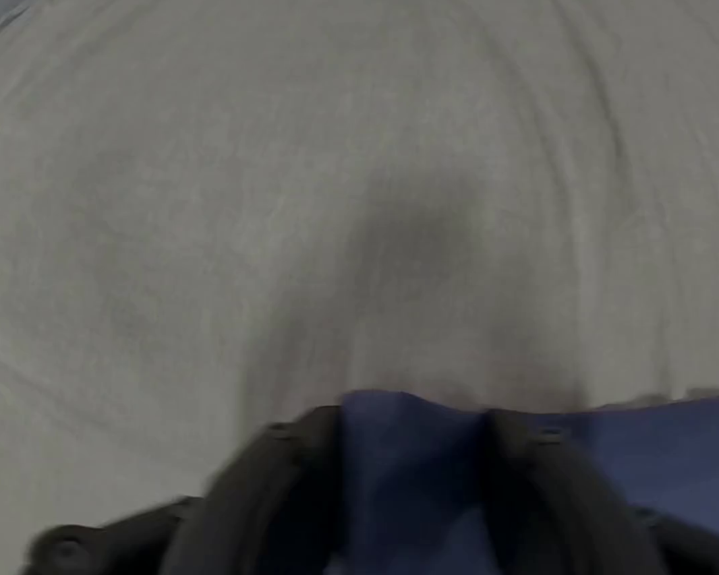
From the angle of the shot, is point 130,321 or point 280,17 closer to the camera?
point 130,321

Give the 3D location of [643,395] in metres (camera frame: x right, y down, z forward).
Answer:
(0.093, 0.039, 0.102)

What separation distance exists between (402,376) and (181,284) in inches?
3.42

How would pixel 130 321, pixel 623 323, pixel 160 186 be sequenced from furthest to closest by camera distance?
pixel 160 186 → pixel 130 321 → pixel 623 323

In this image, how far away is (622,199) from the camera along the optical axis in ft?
0.433

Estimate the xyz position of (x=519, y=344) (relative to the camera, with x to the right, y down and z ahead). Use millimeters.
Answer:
(50, 19, 115)

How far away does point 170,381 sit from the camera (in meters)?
0.123

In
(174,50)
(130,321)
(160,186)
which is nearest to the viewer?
(130,321)

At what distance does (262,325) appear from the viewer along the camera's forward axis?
12.8 cm

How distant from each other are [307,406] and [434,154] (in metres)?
0.108

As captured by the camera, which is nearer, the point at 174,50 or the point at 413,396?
the point at 413,396

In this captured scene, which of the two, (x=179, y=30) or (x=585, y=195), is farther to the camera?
(x=179, y=30)

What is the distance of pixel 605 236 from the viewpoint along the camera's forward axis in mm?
126

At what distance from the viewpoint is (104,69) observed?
0.213 metres

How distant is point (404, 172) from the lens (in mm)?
146

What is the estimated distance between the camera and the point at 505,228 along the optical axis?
0.432 ft

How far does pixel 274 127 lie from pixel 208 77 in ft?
0.234

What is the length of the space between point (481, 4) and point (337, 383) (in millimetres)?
258

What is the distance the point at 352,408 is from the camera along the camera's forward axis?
0.366ft

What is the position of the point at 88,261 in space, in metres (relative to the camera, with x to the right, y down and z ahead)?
(-0.121, -0.008, 0.146)

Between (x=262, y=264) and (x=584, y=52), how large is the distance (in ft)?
0.736

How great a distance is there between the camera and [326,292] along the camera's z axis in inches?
5.11

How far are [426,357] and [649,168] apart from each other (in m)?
0.138
